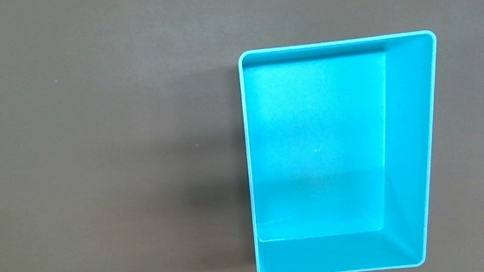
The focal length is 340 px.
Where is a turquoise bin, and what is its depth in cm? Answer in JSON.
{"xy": [339, 111], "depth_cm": 51.9}
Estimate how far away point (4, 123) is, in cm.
53.0
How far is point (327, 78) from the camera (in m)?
0.507
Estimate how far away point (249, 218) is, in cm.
56.5
